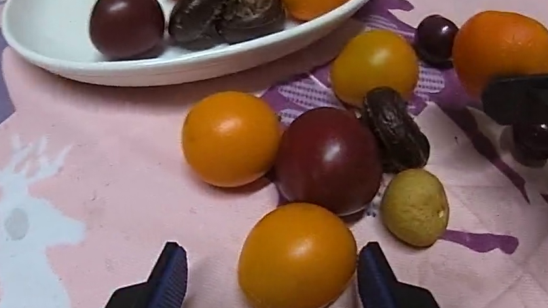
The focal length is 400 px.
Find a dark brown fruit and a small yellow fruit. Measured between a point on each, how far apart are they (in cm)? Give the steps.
Dark brown fruit: at (125, 28), depth ≈ 18.5 cm
Small yellow fruit: at (416, 214), depth ≈ 13.1 cm
Difference in the image plane ≈ 14.8 cm
Depth difference = 18.5 - 13.1 = 5.4 cm
Total distance = √(difference in the image plane² + depth difference²) = √(14.8² + 5.4²) = 15.8 cm
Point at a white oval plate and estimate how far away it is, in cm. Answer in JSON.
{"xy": [48, 7], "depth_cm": 24.5}
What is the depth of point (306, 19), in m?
0.212
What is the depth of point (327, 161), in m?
0.132
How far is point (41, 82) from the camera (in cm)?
20.9
